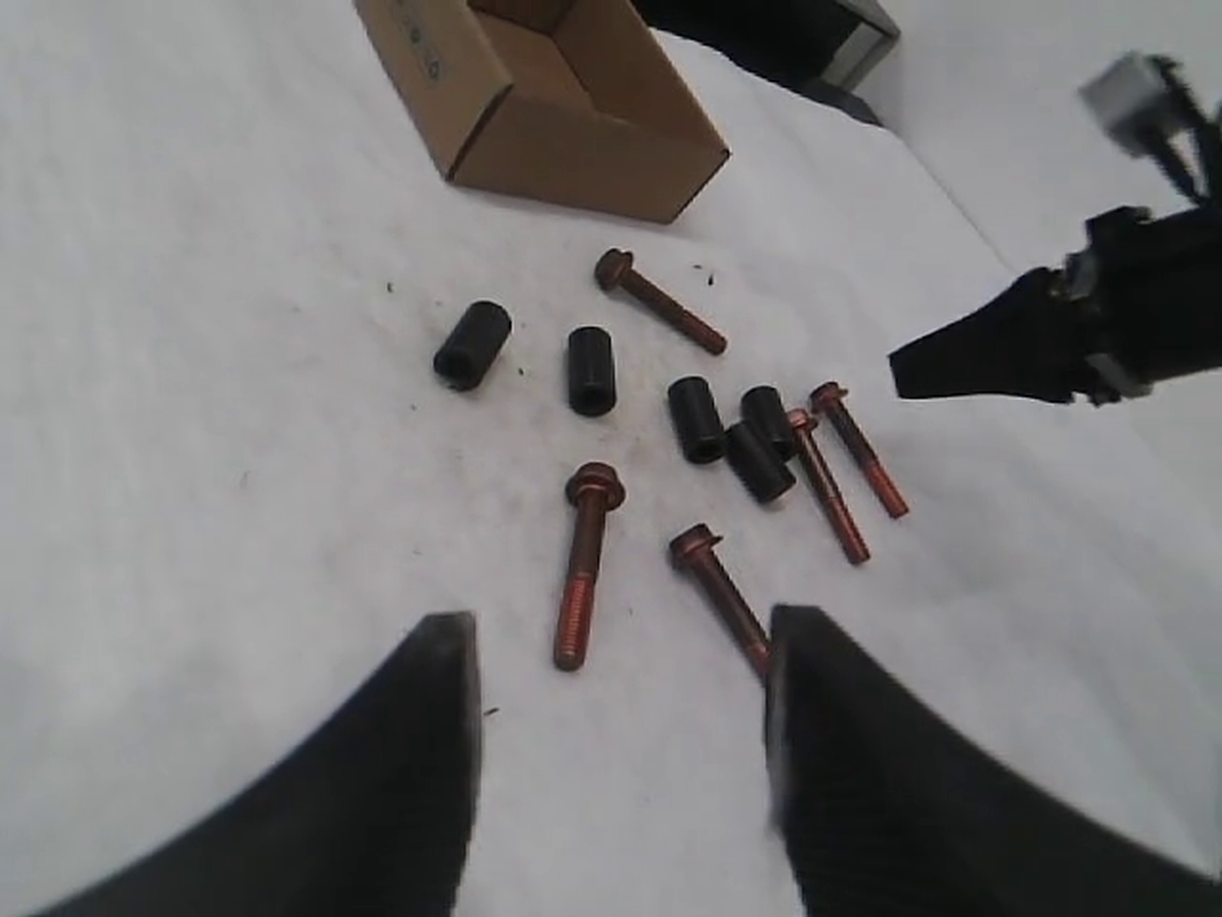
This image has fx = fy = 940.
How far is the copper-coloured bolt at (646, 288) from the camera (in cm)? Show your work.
Physical span ≈ 6.5 cm
Edge pixels: (600, 261), (717, 330)
Span in the image = sqrt((717 - 600)^2 + (330 - 261)^2) = 136 px
Distance from the camera = focal length * physical span / span in the image = 940 * 6.5 / 136 = 44.9 cm
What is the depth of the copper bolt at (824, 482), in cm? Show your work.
Physical span ≈ 7.3 cm
Edge pixels: (795, 409), (858, 565)
Span in the image = sqrt((858 - 795)^2 + (565 - 409)^2) = 168 px
Distance from the camera = focal length * physical span / span in the image = 940 * 7.3 / 168 = 40.8 cm
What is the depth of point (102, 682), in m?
0.198
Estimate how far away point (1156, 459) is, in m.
0.738
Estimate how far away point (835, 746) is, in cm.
9.0
